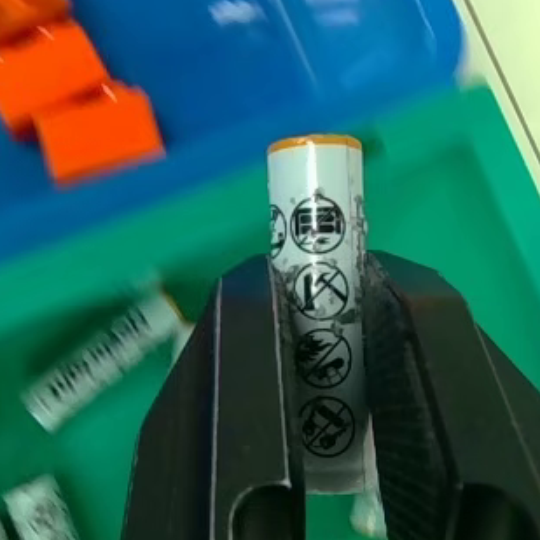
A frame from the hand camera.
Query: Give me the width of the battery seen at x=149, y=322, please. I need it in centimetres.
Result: 1.3cm
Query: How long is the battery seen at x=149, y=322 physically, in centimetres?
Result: 4.8cm
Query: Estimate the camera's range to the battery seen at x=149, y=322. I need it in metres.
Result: 0.186m
